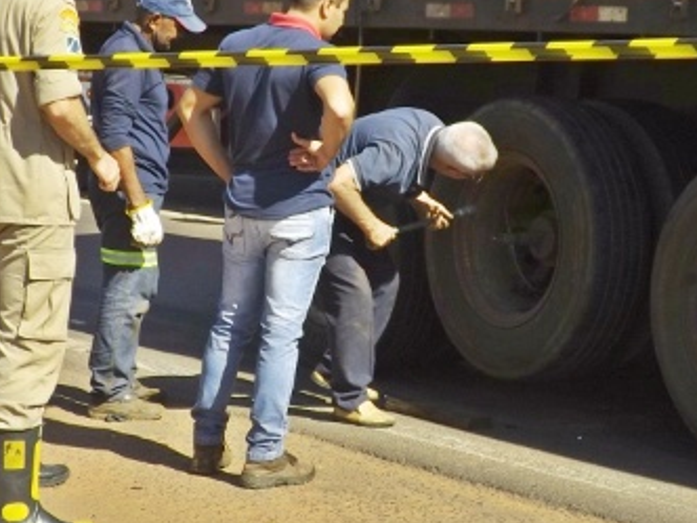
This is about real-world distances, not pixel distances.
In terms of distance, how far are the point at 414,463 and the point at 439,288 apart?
64.6 inches

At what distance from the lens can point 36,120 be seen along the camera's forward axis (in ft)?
18.9

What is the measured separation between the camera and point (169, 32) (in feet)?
25.2

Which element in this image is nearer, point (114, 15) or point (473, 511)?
point (473, 511)

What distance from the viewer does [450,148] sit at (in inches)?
295

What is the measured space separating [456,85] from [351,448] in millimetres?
2185

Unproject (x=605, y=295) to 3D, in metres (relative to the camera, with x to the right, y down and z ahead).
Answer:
(0.93, 0.12, 7.62)

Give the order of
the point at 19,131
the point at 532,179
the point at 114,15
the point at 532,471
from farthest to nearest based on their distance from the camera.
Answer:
the point at 114,15, the point at 532,179, the point at 532,471, the point at 19,131

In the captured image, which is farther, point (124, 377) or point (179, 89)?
point (179, 89)

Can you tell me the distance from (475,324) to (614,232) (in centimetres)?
88

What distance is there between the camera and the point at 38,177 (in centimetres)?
572

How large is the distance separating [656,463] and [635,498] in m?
0.62

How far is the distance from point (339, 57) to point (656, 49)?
979 millimetres

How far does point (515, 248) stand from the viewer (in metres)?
8.22

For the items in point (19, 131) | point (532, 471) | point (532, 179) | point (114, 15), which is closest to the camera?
point (19, 131)

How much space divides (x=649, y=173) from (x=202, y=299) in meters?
3.71

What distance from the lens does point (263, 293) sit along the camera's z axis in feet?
22.2

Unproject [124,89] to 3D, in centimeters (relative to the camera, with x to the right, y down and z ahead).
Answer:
(-81, -62, 753)

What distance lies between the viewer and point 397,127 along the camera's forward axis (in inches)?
295

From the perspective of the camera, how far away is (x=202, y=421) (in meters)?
6.73

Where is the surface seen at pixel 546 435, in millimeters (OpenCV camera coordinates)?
(703, 618, 7472)

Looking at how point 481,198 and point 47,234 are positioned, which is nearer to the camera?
point 47,234

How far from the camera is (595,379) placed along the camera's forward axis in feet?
28.3
